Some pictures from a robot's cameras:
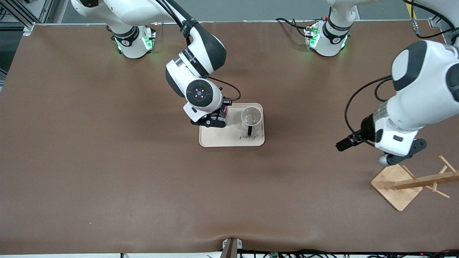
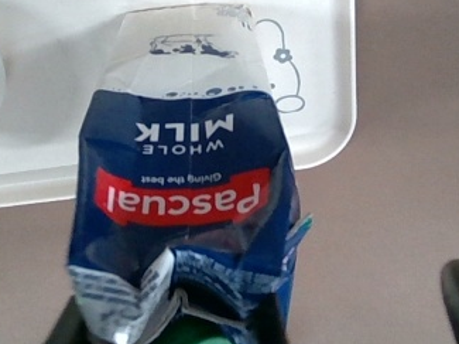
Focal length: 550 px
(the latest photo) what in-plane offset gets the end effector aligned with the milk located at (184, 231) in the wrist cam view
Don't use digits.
right zero centimetres / up four centimetres
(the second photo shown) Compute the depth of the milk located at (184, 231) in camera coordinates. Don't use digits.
thirteen centimetres
